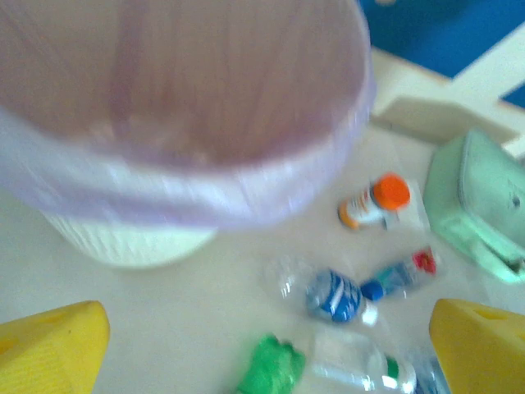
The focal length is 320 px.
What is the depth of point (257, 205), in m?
0.153
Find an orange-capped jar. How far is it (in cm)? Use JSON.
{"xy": [387, 196], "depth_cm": 44.1}
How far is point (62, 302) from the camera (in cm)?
34.6
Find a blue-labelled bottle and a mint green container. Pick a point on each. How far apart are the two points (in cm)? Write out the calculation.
Blue-labelled bottle: pixel (323, 293), depth ≈ 40.4 cm
Mint green container: pixel (474, 190), depth ≈ 55.5 cm
Gap across the image ≈ 32.0 cm
Depth gap = 55.5 − 40.4 = 15.1 cm
Total distance = √(gap across the image² + depth gap²) = √(32.0² + 15.1²) = 35.4 cm
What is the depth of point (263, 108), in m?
0.348
